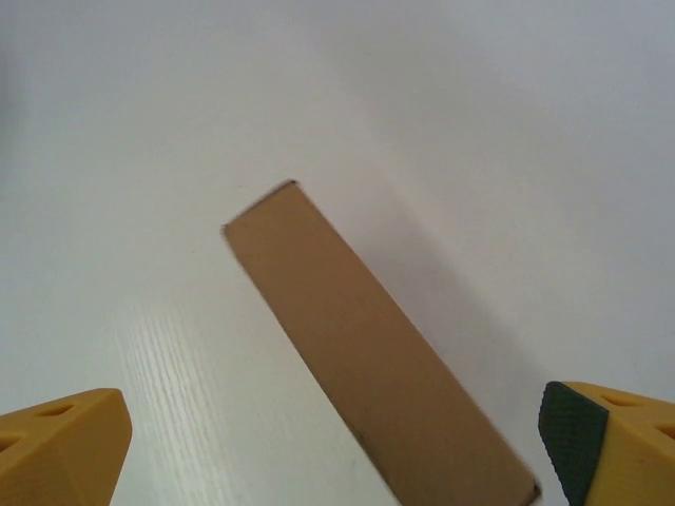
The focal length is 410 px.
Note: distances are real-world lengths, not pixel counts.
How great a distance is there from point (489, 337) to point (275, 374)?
131 mm

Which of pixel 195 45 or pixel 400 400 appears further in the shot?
pixel 195 45

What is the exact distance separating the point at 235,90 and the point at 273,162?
8.4cm

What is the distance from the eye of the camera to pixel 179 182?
311 millimetres

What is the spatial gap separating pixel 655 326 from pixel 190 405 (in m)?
0.279

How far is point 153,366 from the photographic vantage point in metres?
0.258

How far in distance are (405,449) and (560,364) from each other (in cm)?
15.1

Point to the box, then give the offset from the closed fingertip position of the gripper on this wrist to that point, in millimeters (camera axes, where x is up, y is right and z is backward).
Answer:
(359, 336), offset (6, 6, -51)

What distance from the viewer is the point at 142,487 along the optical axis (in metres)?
0.232

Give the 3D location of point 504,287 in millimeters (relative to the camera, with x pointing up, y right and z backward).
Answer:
(-22, 103, -256)

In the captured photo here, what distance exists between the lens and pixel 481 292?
25.7cm

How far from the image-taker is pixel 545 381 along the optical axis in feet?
0.766

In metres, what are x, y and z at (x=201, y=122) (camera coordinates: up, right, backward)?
(0.105, -0.111, -0.332)

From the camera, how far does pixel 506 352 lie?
24.1 cm

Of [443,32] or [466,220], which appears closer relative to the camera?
[466,220]

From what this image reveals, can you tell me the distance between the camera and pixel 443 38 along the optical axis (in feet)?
1.124

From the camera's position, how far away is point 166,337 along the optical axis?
26.5 centimetres
